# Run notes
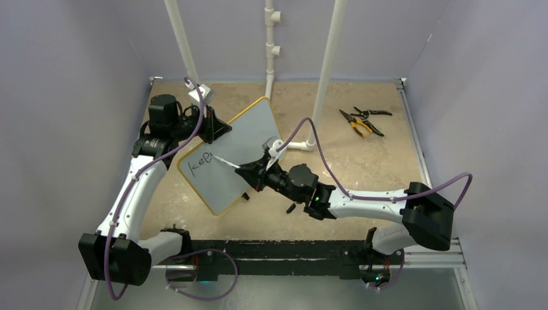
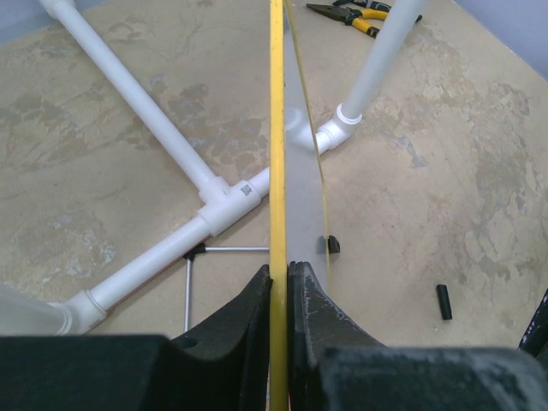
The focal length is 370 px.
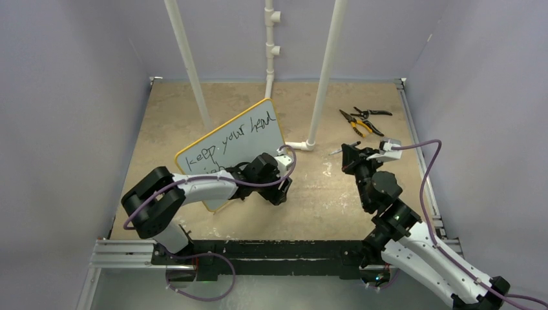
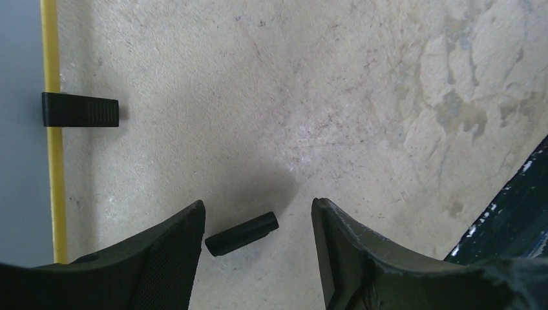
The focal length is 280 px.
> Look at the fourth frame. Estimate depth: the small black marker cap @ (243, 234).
about 16.1 cm
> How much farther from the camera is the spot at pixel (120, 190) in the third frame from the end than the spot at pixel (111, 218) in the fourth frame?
27.3 cm
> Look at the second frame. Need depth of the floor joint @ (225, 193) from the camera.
about 40.7 cm
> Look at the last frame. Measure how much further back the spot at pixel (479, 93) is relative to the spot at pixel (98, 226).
about 5.0 cm
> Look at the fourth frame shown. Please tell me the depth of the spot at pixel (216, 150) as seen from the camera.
about 15.4 cm
